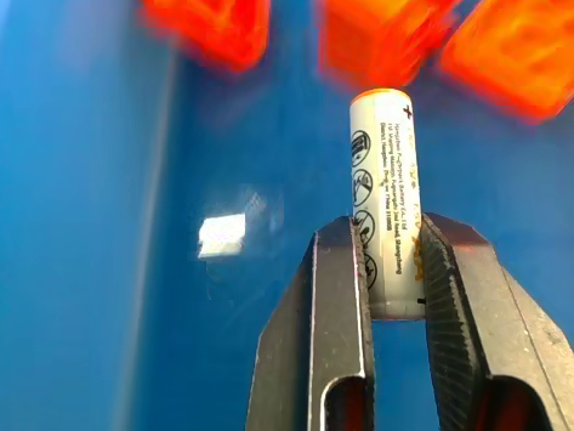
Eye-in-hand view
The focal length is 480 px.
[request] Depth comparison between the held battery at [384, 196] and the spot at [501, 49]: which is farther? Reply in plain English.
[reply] The spot at [501, 49] sits farther back.
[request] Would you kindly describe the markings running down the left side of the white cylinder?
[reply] Black circular symbols
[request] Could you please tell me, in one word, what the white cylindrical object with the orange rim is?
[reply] Battery
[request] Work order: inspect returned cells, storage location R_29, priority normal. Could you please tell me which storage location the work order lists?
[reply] The work order lists storage location R_29.
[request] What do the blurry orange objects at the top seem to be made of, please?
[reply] Translucent plastic, it seems
